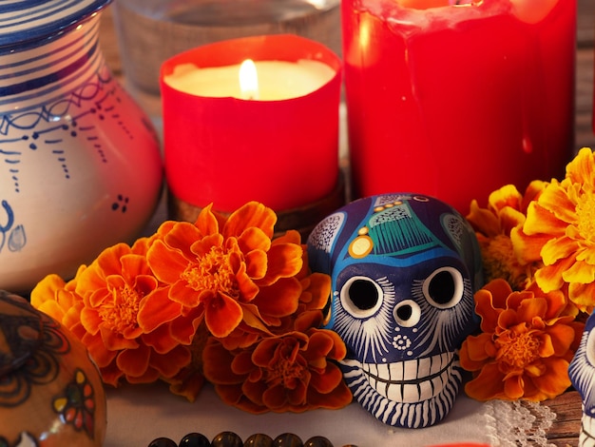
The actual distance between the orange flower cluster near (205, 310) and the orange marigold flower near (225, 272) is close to 0.014 meters.
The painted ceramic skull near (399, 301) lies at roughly 0.487 meters from the camera.
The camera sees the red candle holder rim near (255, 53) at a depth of 0.599 meters.
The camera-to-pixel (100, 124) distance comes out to 0.551 meters.
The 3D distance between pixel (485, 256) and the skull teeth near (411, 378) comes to 0.063 meters.
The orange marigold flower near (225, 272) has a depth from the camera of 0.492 meters.
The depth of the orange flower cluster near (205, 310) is 0.494 meters.
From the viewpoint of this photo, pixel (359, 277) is 0.492 meters away.
